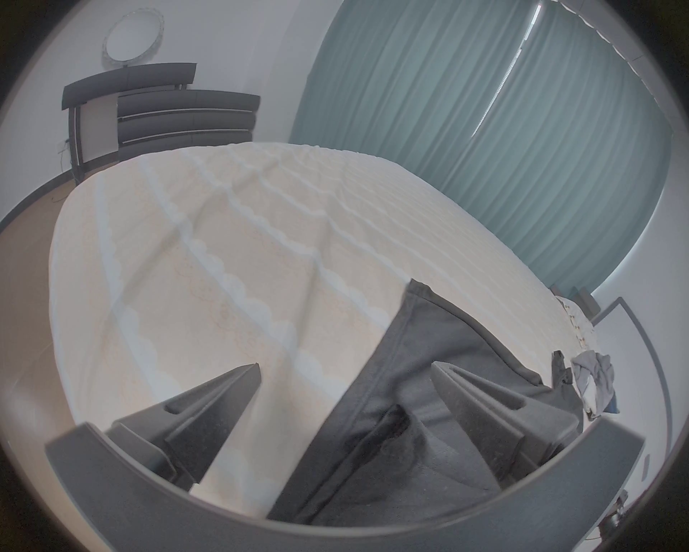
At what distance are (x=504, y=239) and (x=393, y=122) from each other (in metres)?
1.290

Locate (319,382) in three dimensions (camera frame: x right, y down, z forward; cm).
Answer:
(-1.5, 7.0, 11.2)

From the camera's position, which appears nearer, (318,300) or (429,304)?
(318,300)

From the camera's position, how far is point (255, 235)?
17.7 centimetres

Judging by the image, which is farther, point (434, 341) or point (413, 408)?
point (434, 341)

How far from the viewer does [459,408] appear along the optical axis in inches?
2.47

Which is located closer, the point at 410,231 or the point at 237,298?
the point at 237,298

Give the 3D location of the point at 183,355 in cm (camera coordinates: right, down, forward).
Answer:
(-9.5, 4.8, 8.5)

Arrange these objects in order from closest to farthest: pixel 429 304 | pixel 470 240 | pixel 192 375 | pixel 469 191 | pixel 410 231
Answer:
pixel 192 375 → pixel 429 304 → pixel 410 231 → pixel 470 240 → pixel 469 191

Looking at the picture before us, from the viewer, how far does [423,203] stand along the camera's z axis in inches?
21.53

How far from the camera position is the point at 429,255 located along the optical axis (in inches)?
11.82

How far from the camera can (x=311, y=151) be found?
1.532 ft

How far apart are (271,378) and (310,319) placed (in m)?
0.052

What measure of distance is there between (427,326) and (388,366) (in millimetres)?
68

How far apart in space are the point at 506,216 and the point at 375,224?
1461 mm

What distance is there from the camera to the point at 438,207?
2.045ft

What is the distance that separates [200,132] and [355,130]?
1336mm

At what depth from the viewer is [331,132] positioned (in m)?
1.552

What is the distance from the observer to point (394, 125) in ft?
4.046

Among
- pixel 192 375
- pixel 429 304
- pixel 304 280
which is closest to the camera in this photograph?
pixel 192 375

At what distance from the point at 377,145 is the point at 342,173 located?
1.343 meters

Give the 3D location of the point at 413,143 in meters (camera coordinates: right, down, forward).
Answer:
(0.561, -1.048, 1.229)

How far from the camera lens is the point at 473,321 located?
8.24 inches
